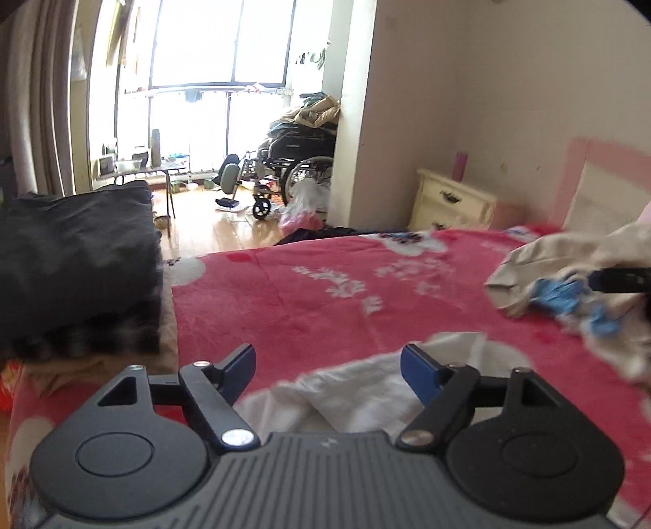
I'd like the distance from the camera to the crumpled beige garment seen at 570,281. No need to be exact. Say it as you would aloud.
Fifty-three centimetres
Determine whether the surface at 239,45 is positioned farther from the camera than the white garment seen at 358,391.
Yes
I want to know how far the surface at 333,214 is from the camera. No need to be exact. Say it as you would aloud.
Two hundred centimetres
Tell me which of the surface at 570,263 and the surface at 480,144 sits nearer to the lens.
The surface at 570,263
